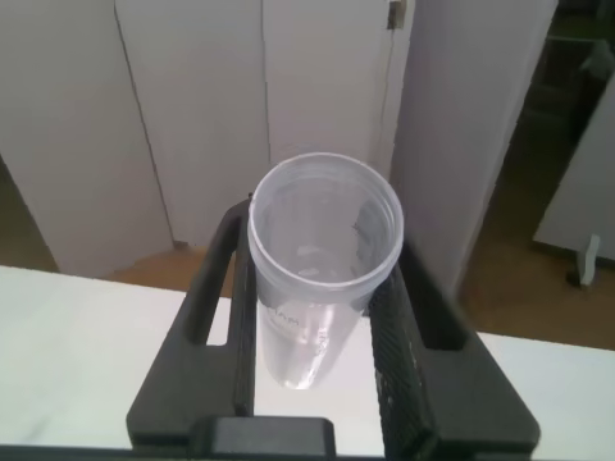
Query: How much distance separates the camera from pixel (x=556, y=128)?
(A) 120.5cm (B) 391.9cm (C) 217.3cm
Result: C
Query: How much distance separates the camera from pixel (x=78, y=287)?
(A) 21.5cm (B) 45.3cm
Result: B
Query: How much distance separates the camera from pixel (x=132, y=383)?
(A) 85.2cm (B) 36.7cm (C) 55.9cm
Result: B
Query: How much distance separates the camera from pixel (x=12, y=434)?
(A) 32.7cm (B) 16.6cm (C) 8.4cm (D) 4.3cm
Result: A
